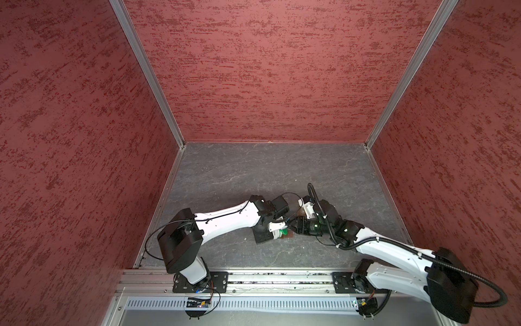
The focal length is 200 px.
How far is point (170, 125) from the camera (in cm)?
114.9
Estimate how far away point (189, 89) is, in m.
0.991
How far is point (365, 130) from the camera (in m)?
1.198
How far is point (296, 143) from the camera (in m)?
1.251
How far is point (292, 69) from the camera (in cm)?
90.2
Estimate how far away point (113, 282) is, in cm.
73.5
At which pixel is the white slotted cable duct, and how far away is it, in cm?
(173, 304), 72.1 cm
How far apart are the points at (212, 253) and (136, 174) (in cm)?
47.6
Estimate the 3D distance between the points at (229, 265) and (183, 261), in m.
0.400
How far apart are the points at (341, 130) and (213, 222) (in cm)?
97.6
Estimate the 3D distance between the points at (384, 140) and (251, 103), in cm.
78.7
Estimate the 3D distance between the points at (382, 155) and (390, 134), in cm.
14.0
